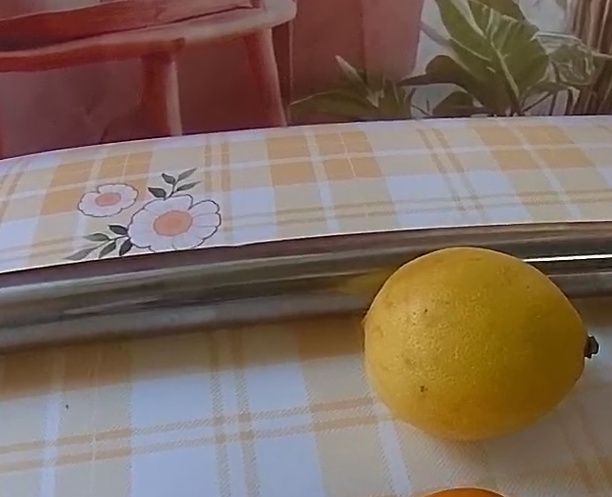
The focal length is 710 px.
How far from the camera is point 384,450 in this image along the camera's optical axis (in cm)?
20.1

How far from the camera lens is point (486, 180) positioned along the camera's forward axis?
0.315 meters

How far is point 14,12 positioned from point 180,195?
39.3cm

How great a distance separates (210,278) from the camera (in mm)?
227

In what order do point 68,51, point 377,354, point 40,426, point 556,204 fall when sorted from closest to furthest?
1. point 377,354
2. point 40,426
3. point 556,204
4. point 68,51

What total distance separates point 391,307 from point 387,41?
49.2 cm

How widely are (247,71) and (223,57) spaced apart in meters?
0.027

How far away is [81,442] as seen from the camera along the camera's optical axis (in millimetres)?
206

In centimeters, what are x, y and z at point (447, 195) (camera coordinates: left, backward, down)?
(-6.0, -30.3, -2.3)

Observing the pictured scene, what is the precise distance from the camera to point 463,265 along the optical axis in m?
0.187

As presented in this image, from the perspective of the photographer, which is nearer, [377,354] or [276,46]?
[377,354]

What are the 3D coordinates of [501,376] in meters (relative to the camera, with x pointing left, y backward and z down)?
(-0.050, -0.175, 0.032)

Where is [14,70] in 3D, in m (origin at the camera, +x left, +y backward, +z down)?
(0.274, -0.613, -0.171)

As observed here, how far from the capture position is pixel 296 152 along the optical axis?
0.336 m

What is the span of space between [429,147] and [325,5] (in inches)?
12.54

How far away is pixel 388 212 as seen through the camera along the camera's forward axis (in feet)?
0.959

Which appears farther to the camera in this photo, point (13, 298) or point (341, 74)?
point (341, 74)

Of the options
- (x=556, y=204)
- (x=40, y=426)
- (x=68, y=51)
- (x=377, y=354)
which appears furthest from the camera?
(x=68, y=51)

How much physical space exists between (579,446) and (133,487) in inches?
5.27

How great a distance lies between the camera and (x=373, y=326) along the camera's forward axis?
190 mm

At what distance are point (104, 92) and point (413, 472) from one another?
534mm

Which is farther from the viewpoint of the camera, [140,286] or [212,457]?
[140,286]

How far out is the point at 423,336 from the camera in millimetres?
178
